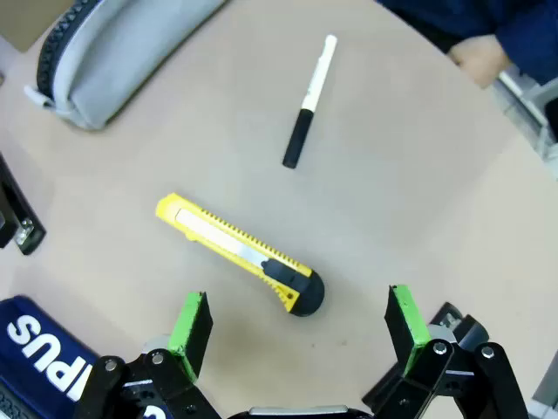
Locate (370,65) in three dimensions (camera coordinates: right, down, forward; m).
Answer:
(0.089, -0.145, 0.275)

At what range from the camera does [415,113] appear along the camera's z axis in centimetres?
27.6

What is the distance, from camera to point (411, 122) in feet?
0.898

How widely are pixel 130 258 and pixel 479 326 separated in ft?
1.058

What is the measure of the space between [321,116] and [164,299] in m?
0.200

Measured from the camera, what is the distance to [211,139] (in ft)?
0.822

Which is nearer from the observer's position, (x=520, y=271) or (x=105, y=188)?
(x=105, y=188)

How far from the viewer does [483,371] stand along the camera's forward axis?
0.245 feet

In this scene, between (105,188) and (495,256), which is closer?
(105,188)

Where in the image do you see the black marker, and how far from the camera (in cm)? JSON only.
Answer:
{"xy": [307, 118], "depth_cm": 25.3}

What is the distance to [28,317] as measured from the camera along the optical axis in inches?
8.14

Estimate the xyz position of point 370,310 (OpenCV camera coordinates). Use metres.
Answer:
(0.078, 0.079, 0.252)

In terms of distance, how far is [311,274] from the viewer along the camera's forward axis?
0.240 m

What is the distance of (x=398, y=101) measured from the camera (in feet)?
0.901

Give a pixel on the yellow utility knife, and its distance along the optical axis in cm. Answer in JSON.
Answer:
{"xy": [235, 248], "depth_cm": 24.0}

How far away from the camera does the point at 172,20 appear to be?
8.45 inches

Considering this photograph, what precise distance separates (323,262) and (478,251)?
0.535ft

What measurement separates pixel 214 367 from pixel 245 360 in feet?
0.086
